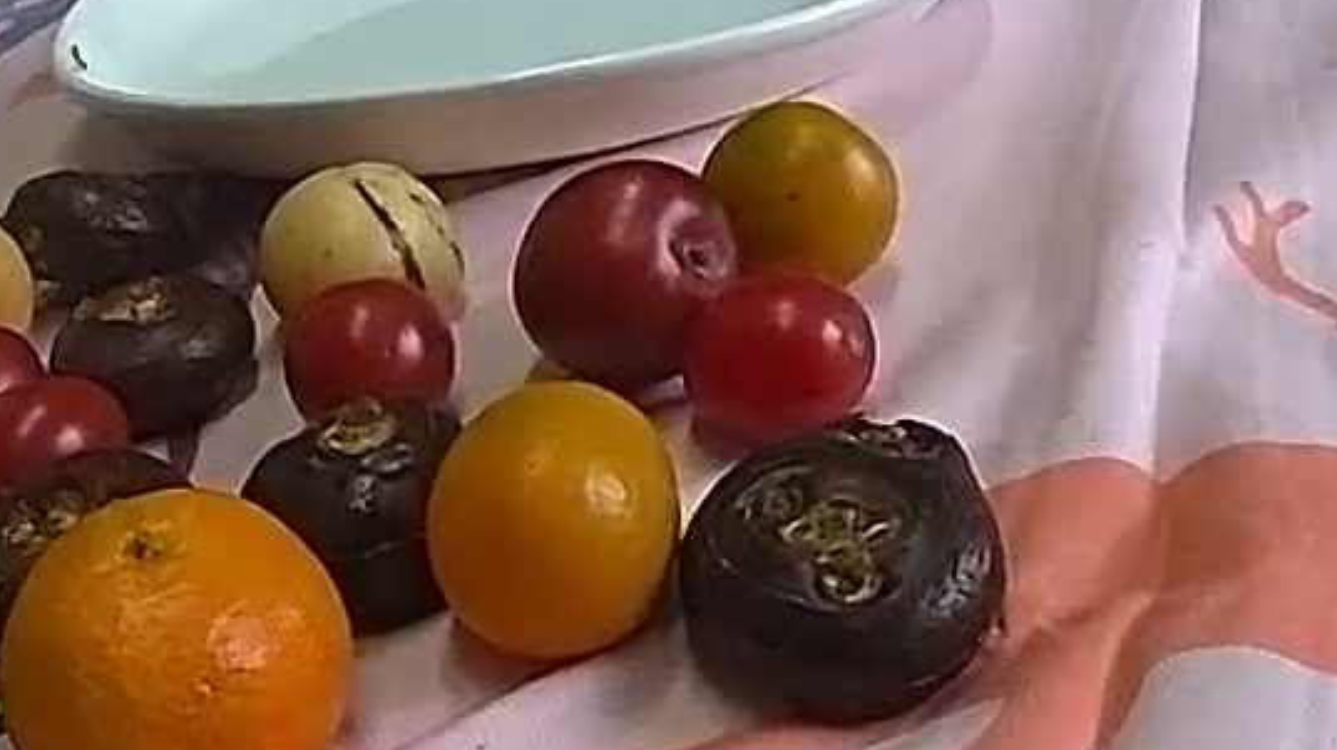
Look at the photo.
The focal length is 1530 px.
If a scanner moves across this frame right to left, which of the large orange at (170, 651) or the dark fruit at (848, 562) gets scanned earlier? -> the dark fruit
After swapping the positions of the dark fruit at (848, 562) and the large orange at (170, 651) in an editor, which side of the large orange at (170, 651) is the dark fruit at (848, 562) on, right or left? -> left
